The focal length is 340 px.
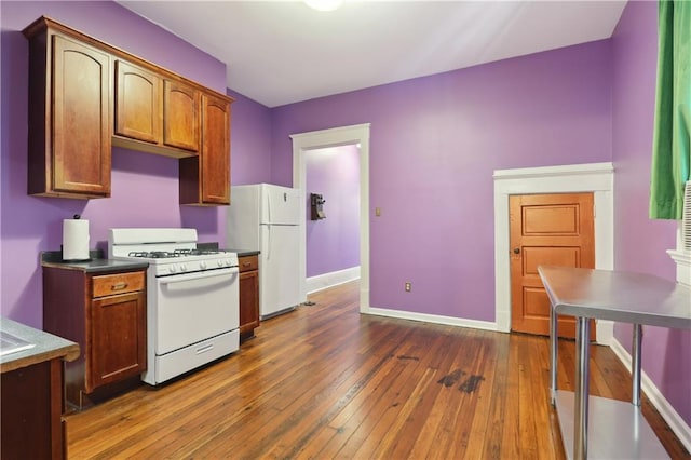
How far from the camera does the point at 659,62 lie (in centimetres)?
181

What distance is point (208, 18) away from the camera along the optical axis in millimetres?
2855

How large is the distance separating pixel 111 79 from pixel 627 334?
4.38 m

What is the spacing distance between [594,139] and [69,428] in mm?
4576

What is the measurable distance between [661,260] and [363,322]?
8.82ft

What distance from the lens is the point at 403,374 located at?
2537 mm

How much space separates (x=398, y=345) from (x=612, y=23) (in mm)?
3399

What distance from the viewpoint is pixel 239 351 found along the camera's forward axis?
3.01 m

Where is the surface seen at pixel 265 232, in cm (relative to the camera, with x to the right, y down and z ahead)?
(-94, 3, 394)

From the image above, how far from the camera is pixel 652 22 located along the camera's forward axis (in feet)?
7.00

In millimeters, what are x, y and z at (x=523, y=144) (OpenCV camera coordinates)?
(1836, -887, 3473)

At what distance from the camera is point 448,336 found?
11.1 feet

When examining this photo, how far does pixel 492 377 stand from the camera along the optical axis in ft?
8.09

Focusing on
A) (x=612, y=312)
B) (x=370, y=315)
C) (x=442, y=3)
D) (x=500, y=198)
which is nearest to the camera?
(x=612, y=312)

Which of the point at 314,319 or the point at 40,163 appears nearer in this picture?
the point at 40,163

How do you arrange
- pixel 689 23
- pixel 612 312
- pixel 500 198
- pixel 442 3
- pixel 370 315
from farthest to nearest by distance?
1. pixel 370 315
2. pixel 500 198
3. pixel 442 3
4. pixel 689 23
5. pixel 612 312

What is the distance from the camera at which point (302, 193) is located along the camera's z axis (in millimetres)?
4652

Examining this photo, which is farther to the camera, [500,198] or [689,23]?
[500,198]

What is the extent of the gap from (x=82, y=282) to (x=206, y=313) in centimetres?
86

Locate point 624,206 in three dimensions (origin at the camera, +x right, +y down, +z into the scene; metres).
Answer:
(2.32, -0.19, 2.79)

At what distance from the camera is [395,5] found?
269 centimetres

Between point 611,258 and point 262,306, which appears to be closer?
point 611,258

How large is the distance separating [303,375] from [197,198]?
1872mm
